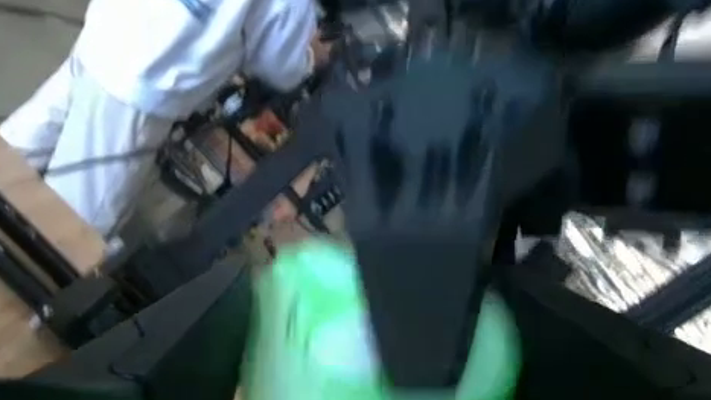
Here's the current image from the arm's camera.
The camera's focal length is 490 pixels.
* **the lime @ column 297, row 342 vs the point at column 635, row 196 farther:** The point at column 635, row 196.
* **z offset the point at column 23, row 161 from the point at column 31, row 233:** 0.090 metres.
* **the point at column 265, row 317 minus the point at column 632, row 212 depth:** -0.064 metres.
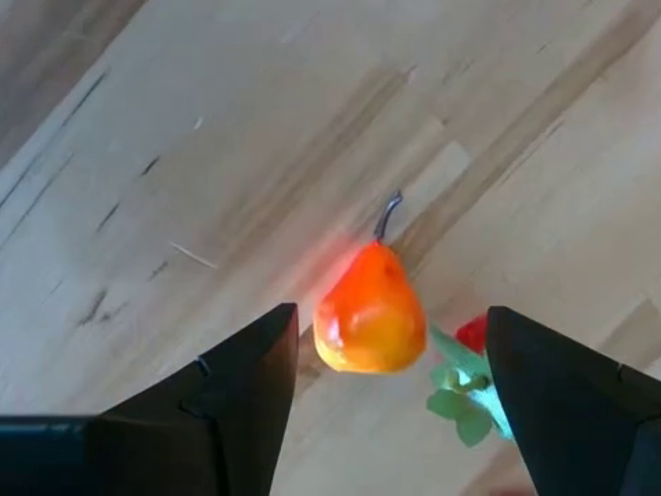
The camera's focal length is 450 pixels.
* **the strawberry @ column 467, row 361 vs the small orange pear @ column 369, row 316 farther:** The strawberry.
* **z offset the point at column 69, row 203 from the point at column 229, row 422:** 0.049 metres.
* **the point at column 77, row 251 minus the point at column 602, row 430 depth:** 0.054 metres.
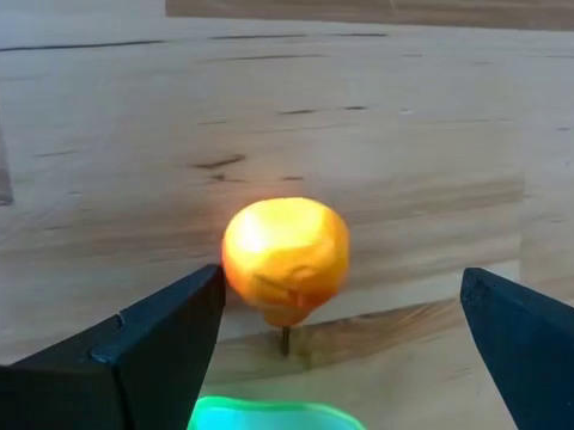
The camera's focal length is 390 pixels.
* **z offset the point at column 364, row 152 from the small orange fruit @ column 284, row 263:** 0.027 metres.
